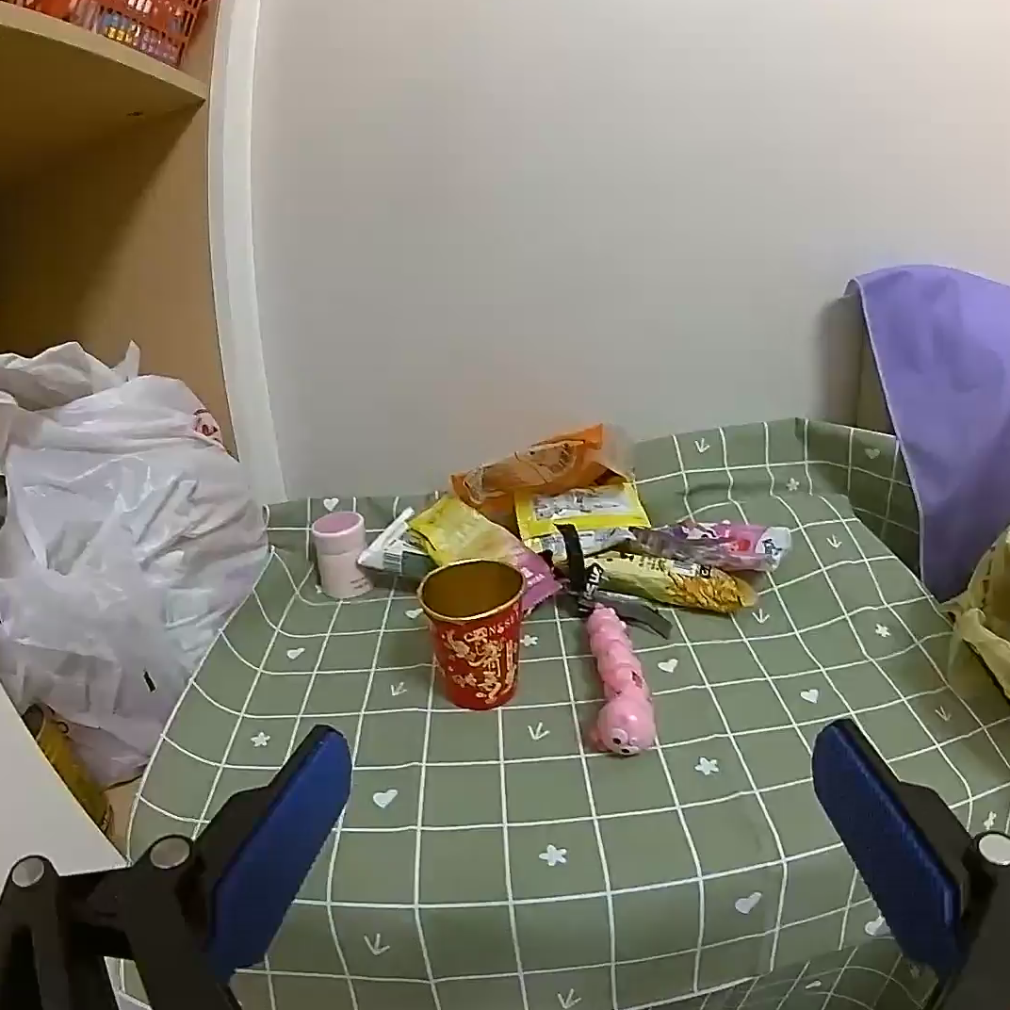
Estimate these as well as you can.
the paper cup @ 481,621 width across (millimetres)	55
farther one between the pink piglet toy @ 623,727 and the pink jar @ 335,531	pink jar
deeper object, the yellow packet @ 676,582 vs the white plastic bag @ 125,548	yellow packet
true length of the paper cup @ 481,621 (millimetres)	98
est. distance the paper cup @ 481,621 to the pink jar @ 335,531 (millimetres)	216
